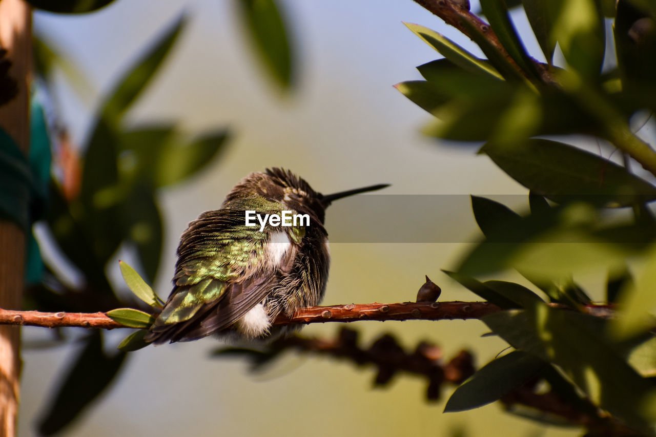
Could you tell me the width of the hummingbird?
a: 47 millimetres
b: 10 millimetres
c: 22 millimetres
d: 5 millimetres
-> a
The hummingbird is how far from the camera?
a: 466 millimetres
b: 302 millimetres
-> b
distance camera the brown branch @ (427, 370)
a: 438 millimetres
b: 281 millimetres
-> b
